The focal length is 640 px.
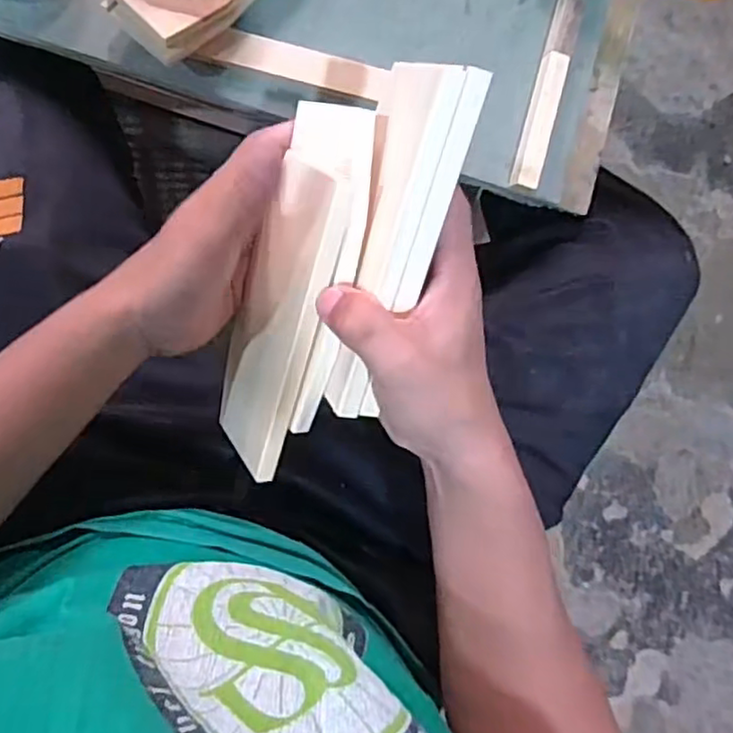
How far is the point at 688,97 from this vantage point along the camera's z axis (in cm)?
109.7

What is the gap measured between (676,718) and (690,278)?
0.946 metres

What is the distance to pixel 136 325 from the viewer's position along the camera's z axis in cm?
30.8

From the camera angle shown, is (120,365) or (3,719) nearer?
(3,719)

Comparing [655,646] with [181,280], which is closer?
[181,280]

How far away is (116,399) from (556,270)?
0.349m

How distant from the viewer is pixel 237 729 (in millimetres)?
271

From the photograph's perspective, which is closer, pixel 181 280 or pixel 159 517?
pixel 181 280

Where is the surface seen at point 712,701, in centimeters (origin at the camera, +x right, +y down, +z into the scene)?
(55.1, 53.0, 121.7)

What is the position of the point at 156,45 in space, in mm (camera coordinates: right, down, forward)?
(-147, -223, 399)

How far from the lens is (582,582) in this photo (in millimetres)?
1133

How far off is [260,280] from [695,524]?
1038 millimetres

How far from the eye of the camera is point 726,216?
3.695ft

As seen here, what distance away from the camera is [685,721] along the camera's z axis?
1.205 m

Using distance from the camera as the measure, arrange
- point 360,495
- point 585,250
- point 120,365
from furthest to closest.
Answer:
1. point 585,250
2. point 360,495
3. point 120,365

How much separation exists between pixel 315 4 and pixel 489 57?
0.473 feet

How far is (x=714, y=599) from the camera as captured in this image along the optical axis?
1.191 meters

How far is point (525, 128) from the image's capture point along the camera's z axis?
19.64 inches

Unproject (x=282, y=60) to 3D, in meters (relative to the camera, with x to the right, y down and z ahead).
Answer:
(-0.064, -0.227, 0.437)

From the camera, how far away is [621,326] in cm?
50.9

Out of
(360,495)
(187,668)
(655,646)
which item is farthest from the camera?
(655,646)

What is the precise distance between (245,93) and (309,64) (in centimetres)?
5.3

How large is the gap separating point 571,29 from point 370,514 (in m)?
0.398
